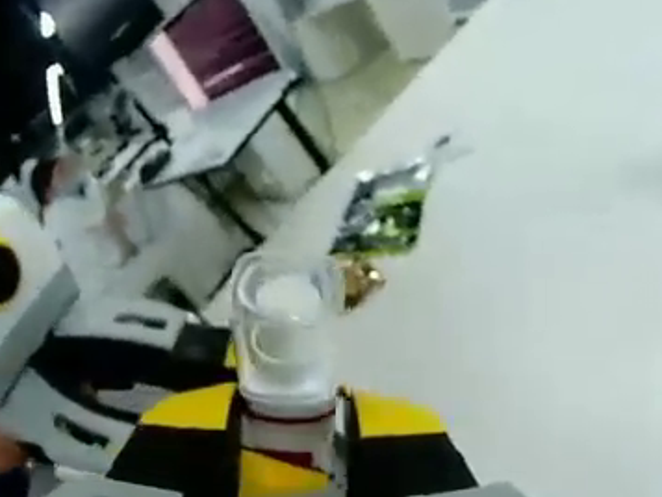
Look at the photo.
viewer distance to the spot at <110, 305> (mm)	157
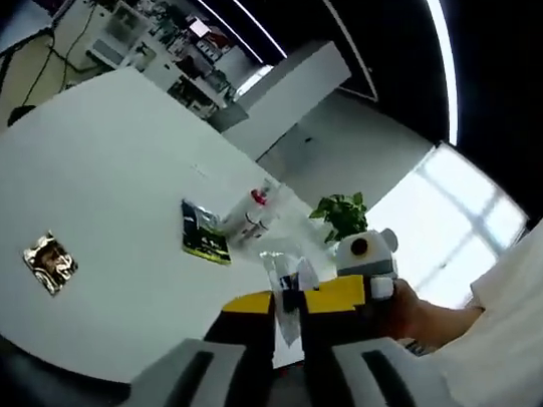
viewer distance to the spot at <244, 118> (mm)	2118
